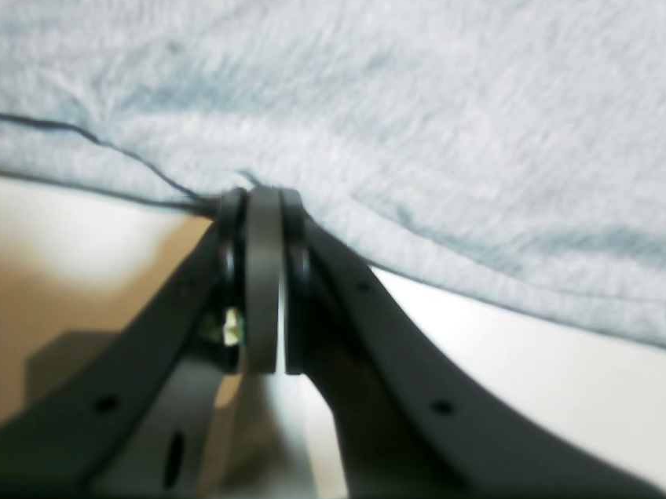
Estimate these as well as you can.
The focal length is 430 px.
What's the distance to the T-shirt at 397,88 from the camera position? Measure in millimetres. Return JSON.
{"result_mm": 130}
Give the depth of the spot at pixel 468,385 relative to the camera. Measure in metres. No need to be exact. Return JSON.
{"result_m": 0.06}
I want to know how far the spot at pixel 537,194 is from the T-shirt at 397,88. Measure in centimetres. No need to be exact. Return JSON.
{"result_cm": 5}
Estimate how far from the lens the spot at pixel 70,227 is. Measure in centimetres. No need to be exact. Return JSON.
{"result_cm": 11}
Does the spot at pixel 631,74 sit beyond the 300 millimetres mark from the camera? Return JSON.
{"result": false}
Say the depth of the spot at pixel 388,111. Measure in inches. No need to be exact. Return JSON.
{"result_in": 5}
